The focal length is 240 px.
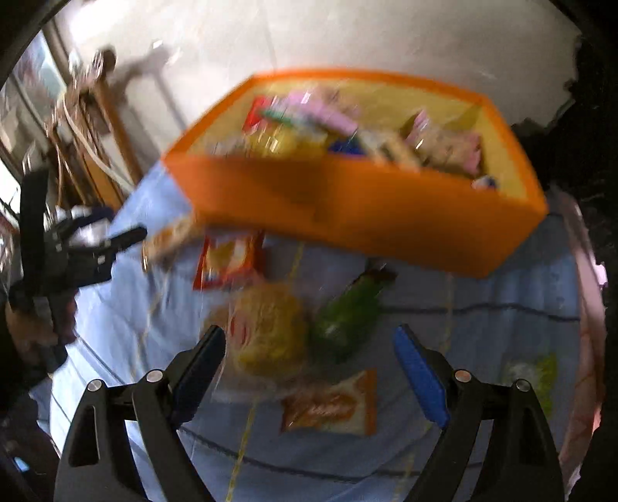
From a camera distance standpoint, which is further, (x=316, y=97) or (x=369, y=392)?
(x=316, y=97)

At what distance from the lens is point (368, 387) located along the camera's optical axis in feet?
0.544

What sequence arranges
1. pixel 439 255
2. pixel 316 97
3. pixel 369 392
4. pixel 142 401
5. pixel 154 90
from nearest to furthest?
1. pixel 142 401
2. pixel 369 392
3. pixel 439 255
4. pixel 316 97
5. pixel 154 90

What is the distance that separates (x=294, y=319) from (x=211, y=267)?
10.8 centimetres

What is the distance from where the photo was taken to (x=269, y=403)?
7.00 inches

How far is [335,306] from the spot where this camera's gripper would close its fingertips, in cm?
4.7

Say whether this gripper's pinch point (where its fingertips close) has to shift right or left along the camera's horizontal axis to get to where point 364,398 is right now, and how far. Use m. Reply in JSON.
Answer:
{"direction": "right", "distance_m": 0.041}

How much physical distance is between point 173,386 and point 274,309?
0.099m

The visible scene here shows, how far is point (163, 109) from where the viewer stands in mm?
421

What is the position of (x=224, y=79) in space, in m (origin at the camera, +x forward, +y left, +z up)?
(0.334, 0.165, 0.351)

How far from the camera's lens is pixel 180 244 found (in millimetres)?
253

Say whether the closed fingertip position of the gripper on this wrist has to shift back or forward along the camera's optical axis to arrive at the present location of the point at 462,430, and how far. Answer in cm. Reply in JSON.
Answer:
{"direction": "back", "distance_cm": 8.6}

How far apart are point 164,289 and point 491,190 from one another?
326mm

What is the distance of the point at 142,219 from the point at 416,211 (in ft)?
1.254

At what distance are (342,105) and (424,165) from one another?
118mm

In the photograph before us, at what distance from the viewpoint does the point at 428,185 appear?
129mm

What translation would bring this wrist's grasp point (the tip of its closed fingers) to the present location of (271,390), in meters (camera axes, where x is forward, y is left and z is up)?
(0.015, 0.027, -0.050)

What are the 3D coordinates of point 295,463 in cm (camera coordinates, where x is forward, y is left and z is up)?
(14.8, 1.3, -17.0)

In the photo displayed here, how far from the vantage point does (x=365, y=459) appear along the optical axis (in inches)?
5.65

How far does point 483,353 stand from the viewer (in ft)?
0.549

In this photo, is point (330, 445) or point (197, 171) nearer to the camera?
point (330, 445)

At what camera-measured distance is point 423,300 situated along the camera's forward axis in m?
0.203

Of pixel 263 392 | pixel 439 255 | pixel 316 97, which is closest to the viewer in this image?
pixel 263 392

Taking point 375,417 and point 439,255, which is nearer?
point 375,417

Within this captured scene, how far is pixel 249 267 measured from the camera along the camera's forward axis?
0.696 feet

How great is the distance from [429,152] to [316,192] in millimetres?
165

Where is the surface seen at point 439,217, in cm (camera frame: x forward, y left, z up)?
(15.1, -9.2, 3.2)
